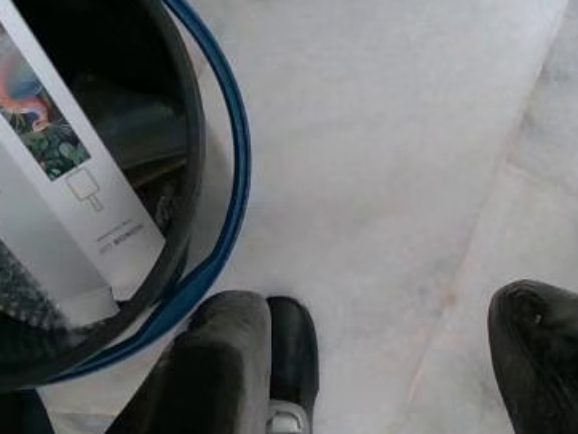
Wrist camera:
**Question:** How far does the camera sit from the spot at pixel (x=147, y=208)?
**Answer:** ~0.553m

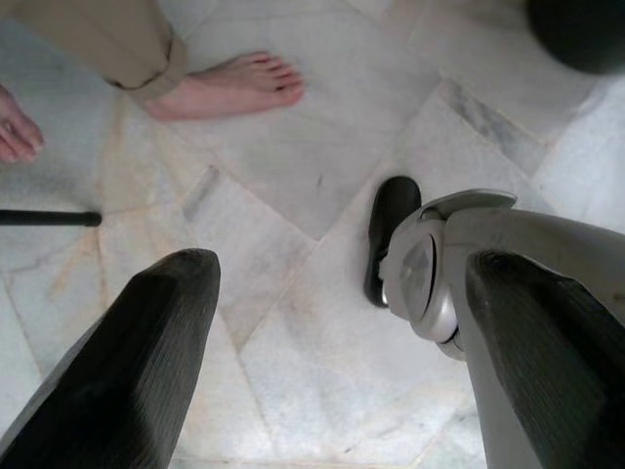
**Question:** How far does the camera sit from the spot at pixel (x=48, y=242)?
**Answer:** ~0.648m

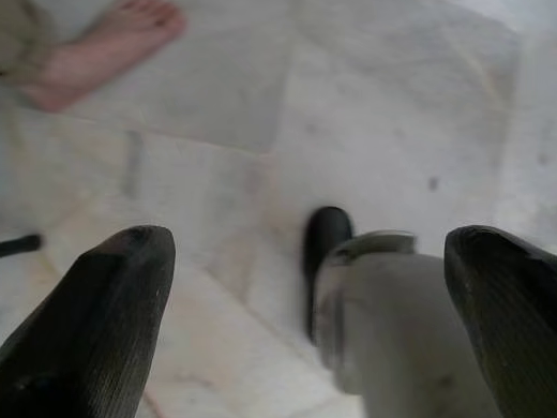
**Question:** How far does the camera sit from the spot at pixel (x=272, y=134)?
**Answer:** ~0.645m

